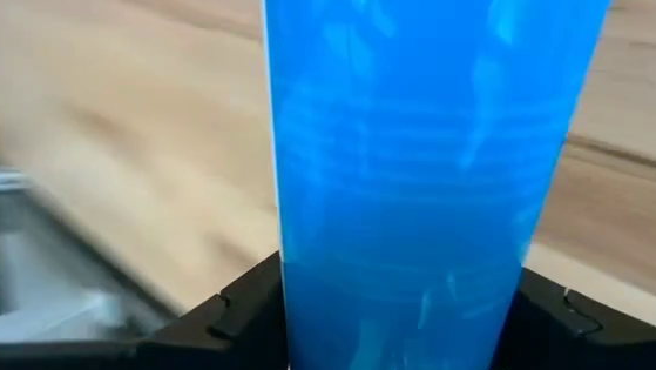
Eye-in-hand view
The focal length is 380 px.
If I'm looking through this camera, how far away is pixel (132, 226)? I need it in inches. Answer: Depth: 12.4 inches.
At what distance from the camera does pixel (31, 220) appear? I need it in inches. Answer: The camera is 17.7 inches from pixel (31, 220).
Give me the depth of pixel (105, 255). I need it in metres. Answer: It's 0.360 metres away.
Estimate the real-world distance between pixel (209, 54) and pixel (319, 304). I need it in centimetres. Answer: ~18.4 centimetres
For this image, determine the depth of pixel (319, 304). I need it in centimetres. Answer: Somewhere near 6.6 centimetres.
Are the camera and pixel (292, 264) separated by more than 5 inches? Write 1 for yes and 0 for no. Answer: 0
